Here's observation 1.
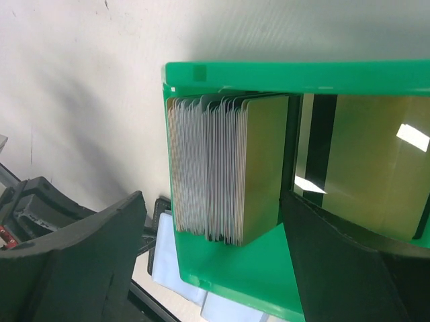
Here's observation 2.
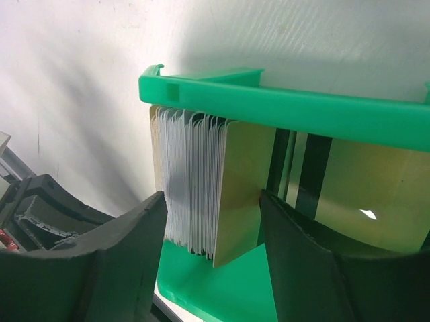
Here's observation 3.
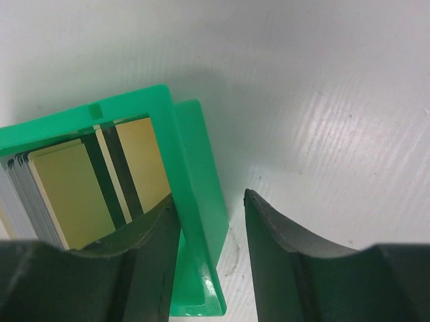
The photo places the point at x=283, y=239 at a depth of 3.1 inches.
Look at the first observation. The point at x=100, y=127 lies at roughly 10.1 inches from the camera.
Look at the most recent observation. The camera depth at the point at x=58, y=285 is 1.5 inches.
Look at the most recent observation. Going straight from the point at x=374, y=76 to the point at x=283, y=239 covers 5.1 inches.
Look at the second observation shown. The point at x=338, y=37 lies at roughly 4.9 inches from the camera.
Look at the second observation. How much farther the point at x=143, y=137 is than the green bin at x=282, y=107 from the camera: 5.8 inches.
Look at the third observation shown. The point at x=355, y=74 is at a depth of 6.2 inches.
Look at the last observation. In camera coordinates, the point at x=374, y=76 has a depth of 6.2 inches.
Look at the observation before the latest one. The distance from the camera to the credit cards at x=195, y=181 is 5.0 inches.
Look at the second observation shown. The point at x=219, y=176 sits 4.7 inches from the camera.
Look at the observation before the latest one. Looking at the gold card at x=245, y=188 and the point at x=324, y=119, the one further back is the gold card at x=245, y=188.
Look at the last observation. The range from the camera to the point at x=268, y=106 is 6.8 inches.
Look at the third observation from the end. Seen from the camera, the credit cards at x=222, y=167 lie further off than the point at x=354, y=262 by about 2.8 inches.
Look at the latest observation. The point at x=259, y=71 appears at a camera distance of 6.6 inches.
